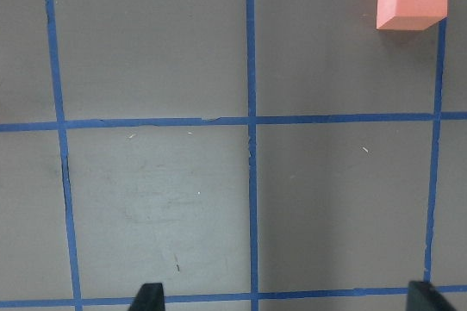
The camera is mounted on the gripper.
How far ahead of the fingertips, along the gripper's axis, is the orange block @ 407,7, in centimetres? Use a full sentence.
The approach-axis offset between the TCP and the orange block @ 407,7 is 32.8 cm.
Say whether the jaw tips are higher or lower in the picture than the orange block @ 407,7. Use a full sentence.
In the picture, the jaw tips appear lower than the orange block @ 407,7.
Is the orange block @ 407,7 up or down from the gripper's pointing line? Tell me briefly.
You'd move up.
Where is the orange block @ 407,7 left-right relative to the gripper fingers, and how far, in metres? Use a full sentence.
The left/right displacement of the orange block @ 407,7 relative to the tool tip is 0.147 m to the right.
